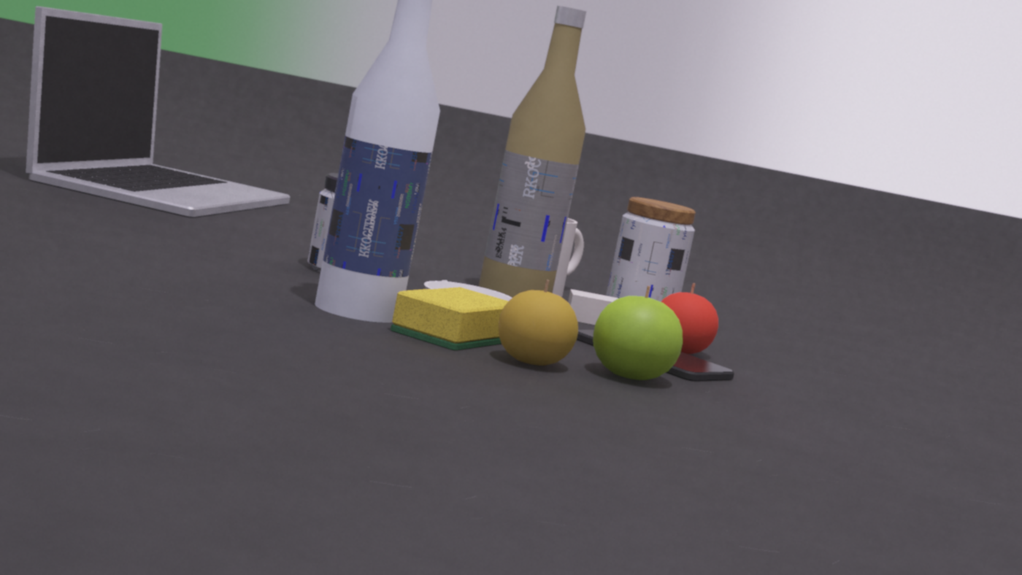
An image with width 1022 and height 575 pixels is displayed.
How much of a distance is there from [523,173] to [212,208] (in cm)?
41.4

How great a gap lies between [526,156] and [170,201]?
1.434 ft

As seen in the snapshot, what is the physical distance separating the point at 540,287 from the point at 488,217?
754mm

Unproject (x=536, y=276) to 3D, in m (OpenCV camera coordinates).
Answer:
(0.025, -0.011, 1.530)

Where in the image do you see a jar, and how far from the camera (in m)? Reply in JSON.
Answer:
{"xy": [652, 249], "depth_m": 1.547}

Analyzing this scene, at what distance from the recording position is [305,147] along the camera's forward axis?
285.5 cm

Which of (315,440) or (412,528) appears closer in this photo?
(412,528)

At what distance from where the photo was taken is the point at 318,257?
4.897 ft

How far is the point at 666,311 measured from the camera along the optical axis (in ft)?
4.135

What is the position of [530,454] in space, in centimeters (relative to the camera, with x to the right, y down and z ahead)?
(1.2, 10.7, 97.2)

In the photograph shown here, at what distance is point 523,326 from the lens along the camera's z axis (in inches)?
48.32

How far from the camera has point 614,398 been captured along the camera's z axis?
46.93 inches

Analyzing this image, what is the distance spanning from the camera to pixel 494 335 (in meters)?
1.302

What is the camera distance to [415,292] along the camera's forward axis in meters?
1.286

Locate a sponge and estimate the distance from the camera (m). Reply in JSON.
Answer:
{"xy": [449, 317], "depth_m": 1.250}

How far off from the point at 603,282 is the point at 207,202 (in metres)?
0.475

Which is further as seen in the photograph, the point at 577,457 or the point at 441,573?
the point at 577,457

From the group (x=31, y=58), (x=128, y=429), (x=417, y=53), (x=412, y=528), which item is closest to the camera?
(x=412, y=528)

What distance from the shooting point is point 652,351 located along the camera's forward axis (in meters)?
1.245
